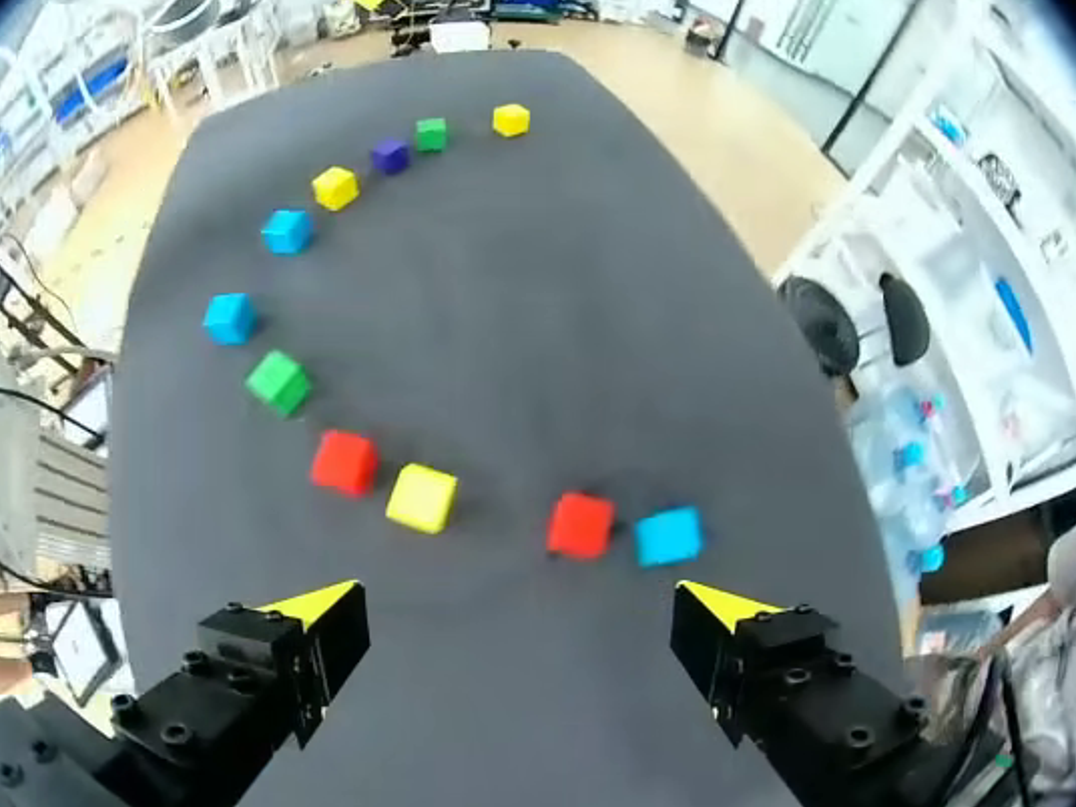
An arrow in the image starts at the green cube at (278, 382) and ends at the blue cube at (671, 539). Ignoring vertical movement, which way does it point, left or right?
Answer:
right
Trimming the picture strip by strip from its bottom, does the green cube at (278, 382) survive longer than the red cube at (583, 522)?
Answer:
yes
Which way should the wrist shift in the image, right or left, to go from hovering above the blue cube at (671, 539) to hovering above the green cube at (278, 382)?
Answer:
left
